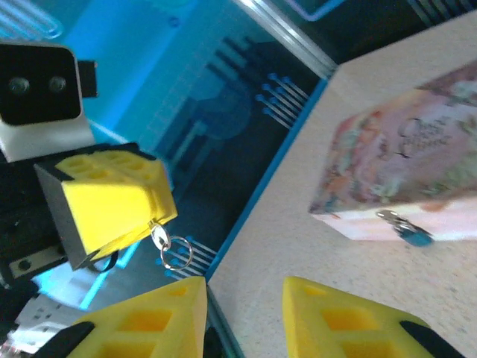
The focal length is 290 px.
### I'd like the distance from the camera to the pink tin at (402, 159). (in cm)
Estimated at 32.7 cm.

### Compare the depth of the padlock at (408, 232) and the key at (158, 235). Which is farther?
The padlock is more distant.

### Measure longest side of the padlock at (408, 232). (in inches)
2.8 in, roughly.

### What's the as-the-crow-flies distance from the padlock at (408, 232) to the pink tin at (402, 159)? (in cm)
roughly 8.2 cm

